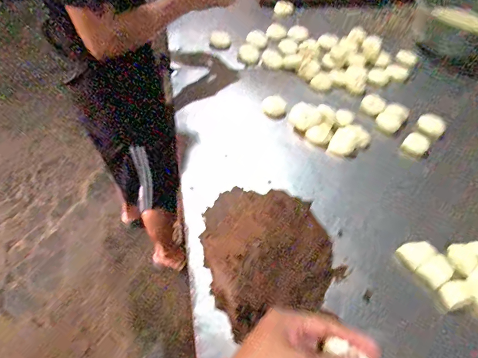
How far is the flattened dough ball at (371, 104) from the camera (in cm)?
96.3
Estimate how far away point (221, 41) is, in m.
1.095
